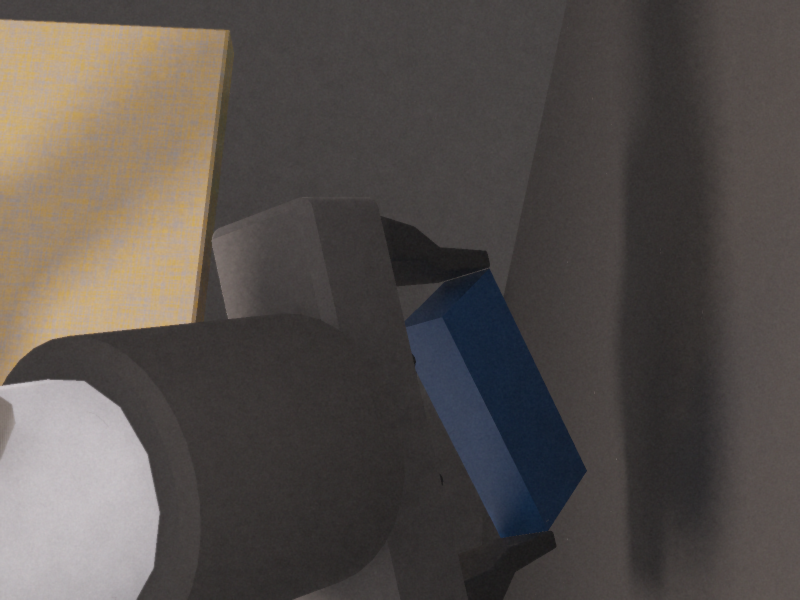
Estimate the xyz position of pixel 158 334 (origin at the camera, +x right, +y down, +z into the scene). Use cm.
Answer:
(-5.4, 0.8, 29.5)

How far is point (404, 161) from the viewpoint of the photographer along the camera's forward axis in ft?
4.837

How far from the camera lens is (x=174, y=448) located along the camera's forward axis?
268mm

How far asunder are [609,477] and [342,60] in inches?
42.25

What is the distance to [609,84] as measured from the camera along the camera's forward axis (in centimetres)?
57.3

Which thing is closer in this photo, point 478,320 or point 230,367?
point 230,367

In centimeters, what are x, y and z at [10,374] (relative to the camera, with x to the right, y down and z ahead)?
(-8.8, 1.7, 29.8)

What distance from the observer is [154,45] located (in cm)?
78.4

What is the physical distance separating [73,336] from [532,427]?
17.8 centimetres

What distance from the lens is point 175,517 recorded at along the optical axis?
267 millimetres

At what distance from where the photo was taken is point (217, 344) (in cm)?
29.8

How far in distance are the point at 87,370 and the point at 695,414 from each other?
6.92 inches

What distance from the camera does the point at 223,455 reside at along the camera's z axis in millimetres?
275

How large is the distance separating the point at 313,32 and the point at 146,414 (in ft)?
4.308

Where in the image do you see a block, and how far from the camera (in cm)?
(494,404), 40.7 cm

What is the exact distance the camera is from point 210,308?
1404 millimetres

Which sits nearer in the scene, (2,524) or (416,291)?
(2,524)
